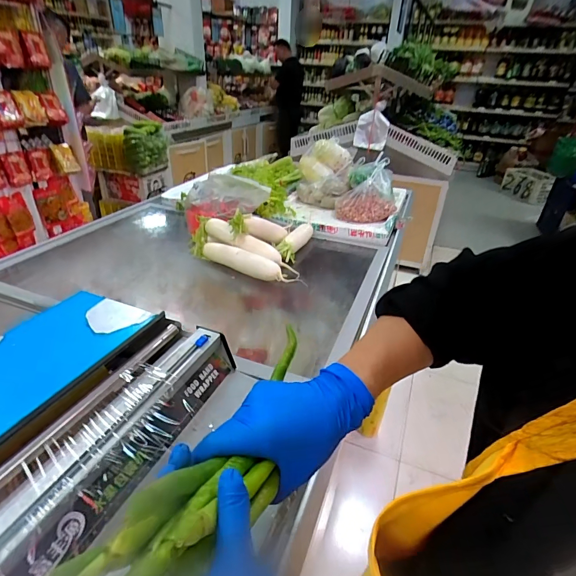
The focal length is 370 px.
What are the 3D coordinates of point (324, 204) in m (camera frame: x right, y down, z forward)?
(0.149, -0.341, 1.497)

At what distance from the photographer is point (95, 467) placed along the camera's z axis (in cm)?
35.4

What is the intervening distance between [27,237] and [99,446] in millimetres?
1985

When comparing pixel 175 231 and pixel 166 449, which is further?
pixel 175 231

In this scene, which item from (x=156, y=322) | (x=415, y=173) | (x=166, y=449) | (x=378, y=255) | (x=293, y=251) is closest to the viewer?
(x=166, y=449)

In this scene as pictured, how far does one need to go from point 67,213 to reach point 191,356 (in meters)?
2.178

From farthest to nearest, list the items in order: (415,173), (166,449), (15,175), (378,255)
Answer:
(415,173)
(15,175)
(378,255)
(166,449)

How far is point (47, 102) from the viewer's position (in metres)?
1.892

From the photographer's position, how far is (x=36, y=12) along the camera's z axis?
174.6 cm

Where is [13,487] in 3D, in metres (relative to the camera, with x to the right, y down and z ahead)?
(-0.256, 0.186, 0.344)

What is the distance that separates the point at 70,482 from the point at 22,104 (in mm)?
2114

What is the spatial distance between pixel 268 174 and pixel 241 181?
1.177 feet

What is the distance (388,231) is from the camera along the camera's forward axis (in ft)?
4.066

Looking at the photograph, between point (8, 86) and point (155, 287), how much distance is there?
5.171 ft

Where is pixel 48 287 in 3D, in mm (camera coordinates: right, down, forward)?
(-722, -1, 1110)

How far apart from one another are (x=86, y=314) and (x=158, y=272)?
19.71 inches

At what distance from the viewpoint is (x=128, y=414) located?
0.407 m

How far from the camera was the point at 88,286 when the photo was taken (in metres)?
1.152

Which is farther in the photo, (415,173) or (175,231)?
(415,173)

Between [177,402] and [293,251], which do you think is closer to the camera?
[177,402]

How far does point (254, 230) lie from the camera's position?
1049 mm

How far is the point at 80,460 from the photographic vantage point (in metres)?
0.356

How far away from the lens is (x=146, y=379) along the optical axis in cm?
45.5
